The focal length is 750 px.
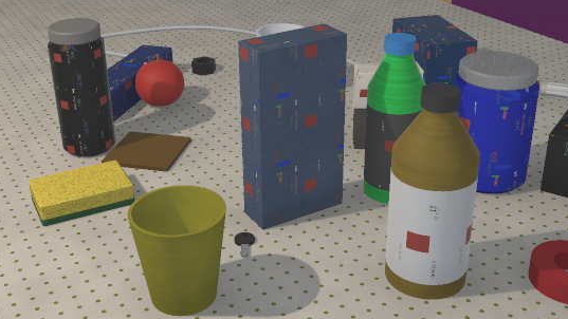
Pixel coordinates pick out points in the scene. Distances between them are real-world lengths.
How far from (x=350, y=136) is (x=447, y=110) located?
338 millimetres

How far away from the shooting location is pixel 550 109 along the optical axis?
97.7 centimetres

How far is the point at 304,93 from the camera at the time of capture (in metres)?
0.69

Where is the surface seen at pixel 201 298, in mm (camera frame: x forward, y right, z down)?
(615, -67, 113)

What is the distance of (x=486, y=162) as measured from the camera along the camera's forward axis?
0.77 metres

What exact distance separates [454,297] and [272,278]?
0.16m

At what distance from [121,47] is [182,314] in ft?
2.29

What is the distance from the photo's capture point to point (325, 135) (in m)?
0.72

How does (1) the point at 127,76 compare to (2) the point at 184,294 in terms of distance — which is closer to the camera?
(2) the point at 184,294

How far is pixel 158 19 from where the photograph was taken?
52.95 inches

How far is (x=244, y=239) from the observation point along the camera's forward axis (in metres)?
0.71

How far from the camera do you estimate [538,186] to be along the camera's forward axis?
801mm

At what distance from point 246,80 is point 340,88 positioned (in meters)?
0.09

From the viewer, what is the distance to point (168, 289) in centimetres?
60.2

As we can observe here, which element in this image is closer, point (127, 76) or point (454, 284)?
point (454, 284)

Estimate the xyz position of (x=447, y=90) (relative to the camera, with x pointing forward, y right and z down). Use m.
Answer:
(0.584, 0.128, -0.054)

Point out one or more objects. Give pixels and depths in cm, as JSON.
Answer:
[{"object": "nut", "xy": [203, 66], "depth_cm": 109.0}, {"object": "cup", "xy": [184, 257], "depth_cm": 58.2}, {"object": "bottle", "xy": [389, 110], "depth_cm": 72.5}]
